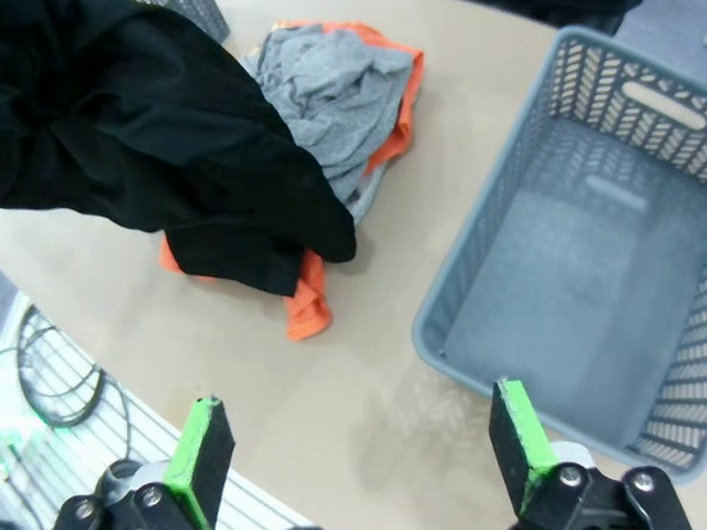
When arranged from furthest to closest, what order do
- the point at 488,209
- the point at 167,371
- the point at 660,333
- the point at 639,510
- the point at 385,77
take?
the point at 167,371 > the point at 385,77 > the point at 660,333 > the point at 488,209 > the point at 639,510

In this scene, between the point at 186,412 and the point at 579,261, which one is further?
the point at 186,412

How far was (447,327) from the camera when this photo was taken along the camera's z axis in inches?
15.28

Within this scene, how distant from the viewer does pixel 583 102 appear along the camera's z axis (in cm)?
39.8

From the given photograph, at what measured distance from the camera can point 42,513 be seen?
60.2 centimetres

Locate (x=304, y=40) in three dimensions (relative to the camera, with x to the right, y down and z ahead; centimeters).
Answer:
(-4.9, -22.3, 42.6)

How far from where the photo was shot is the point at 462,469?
1.218 feet

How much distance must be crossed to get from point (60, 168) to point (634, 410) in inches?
18.54

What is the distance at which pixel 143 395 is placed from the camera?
1.515 feet

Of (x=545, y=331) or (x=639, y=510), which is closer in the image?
(x=639, y=510)

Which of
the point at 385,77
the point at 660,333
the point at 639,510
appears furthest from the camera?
the point at 385,77

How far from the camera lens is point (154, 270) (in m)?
0.502

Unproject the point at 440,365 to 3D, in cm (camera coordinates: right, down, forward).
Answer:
(5.4, 6.2, 28.2)

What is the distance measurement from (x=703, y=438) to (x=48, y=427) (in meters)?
0.876

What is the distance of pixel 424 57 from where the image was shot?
18.39 inches

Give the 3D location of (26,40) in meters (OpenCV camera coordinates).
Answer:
(-0.131, -0.092, 0.139)

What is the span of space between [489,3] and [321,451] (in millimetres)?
678

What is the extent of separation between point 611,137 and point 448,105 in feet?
0.574

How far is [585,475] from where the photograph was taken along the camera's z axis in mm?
83

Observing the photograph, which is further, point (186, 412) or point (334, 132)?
point (186, 412)

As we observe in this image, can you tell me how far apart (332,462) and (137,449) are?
37.0 centimetres

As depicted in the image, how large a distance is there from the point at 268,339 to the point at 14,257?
46.1cm

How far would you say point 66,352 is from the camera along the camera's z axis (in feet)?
2.224
